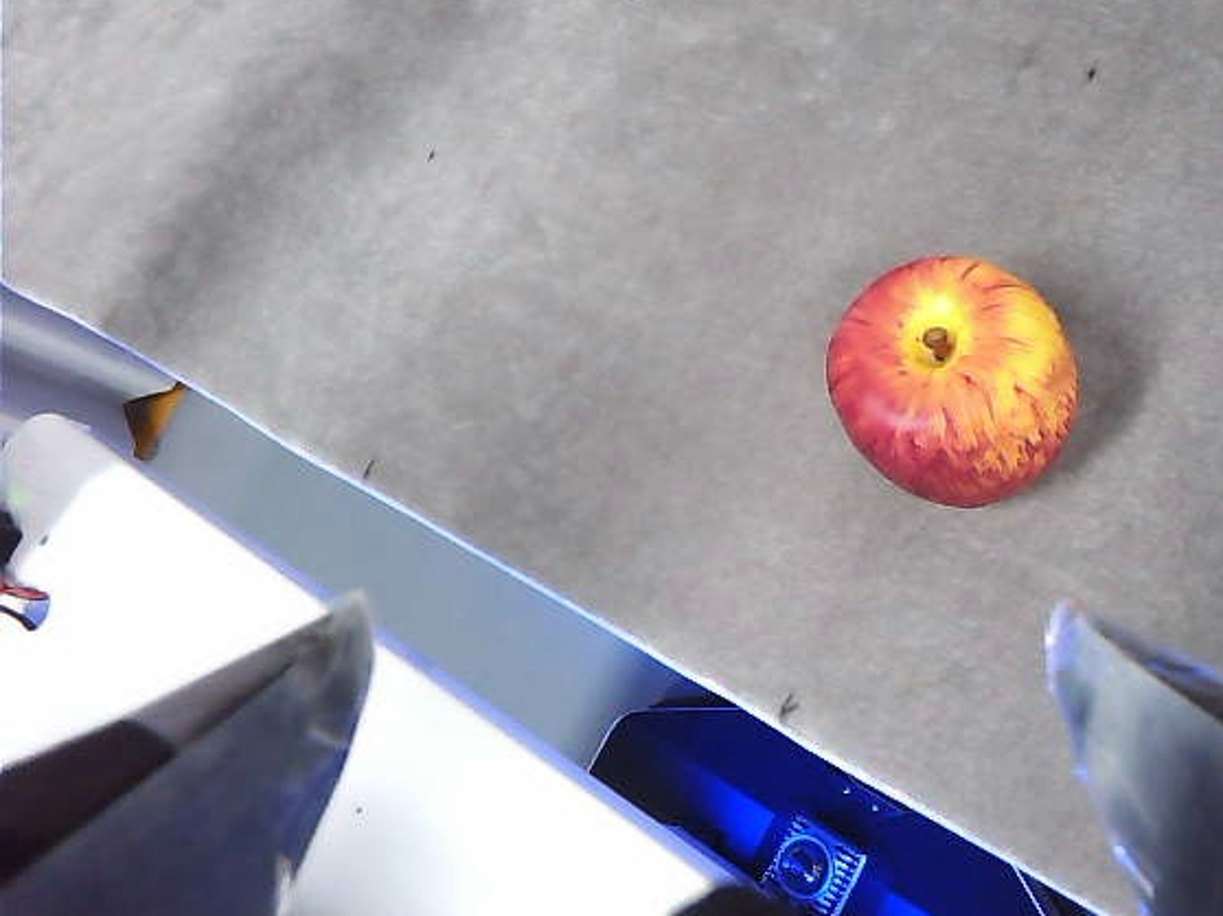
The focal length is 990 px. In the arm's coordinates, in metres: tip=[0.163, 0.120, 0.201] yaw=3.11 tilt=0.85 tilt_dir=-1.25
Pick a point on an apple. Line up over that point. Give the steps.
Apple: at (954, 378)
Going straight down, the gripper lands at: (947, 765)
Gap right in the image ≈ 0.021 m
Gap up in the image ≈ 0.096 m
Image right, in the arm's axes = (cos(yaw), sin(yaw)) = (cos(3.11), sin(3.11)) = (-1.000, 0.032)
Image up, in the arm's axes = (-sin(yaw), cos(yaw)) = (-0.032, -1.000)
Move = gap right * image right + gap up * image up = 0.021 * (-1.000, 0.032) + 0.096 * (-0.032, -1.000) = (-0.024, -0.095) m
New position = tip + move = (0.163, 0.120) + (-0.024, -0.095) = (0.139, 0.025) m
Length of the move = sqrt((-0.024)^2 + (-0.095)^2) = 0.098 m
Lined up to begin with (within 0.02 m)? 0.098 >= 0.02, so no
